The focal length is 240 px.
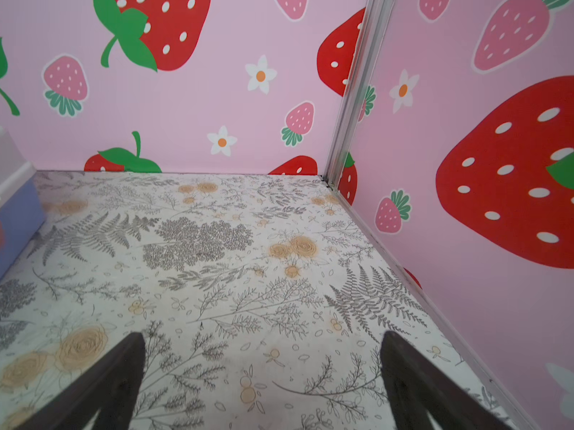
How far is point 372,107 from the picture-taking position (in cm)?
50.3

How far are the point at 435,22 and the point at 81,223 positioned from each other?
0.583m

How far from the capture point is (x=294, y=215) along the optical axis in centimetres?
43.9

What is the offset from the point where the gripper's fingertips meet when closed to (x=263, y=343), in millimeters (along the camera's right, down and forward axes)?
(-13, 74, 151)

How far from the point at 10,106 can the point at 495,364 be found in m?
0.807

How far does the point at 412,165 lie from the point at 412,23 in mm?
215

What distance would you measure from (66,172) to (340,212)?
523 millimetres

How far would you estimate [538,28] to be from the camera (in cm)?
26.6

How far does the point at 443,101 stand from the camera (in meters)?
0.363

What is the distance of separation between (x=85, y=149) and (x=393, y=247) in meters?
0.621

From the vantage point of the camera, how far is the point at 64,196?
1.180 ft

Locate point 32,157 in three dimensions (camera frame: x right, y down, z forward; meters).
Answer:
(-0.497, -0.105, 0.418)

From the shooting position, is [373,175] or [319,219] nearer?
[319,219]

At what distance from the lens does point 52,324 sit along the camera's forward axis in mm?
214

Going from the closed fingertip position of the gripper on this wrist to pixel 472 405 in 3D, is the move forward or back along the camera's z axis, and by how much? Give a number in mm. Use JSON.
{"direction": "back", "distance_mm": 28}

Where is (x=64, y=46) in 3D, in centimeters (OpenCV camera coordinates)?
(-37.1, -26.2, 35.7)

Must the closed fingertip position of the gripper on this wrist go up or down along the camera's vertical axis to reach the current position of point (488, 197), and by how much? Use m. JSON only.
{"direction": "up", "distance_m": 0.068}

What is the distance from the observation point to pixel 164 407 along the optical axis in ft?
0.617

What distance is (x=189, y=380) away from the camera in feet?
0.678

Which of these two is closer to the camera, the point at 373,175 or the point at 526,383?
the point at 526,383

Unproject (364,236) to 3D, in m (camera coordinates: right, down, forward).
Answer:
(0.127, 0.034, 0.424)

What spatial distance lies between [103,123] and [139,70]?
0.395 ft

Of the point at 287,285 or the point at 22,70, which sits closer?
the point at 287,285

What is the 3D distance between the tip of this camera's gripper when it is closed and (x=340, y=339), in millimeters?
200

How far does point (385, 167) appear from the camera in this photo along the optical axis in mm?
474

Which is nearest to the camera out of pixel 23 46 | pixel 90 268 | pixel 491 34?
pixel 90 268

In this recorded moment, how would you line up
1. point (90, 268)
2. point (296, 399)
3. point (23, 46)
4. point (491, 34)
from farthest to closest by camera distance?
point (23, 46) → point (491, 34) → point (90, 268) → point (296, 399)
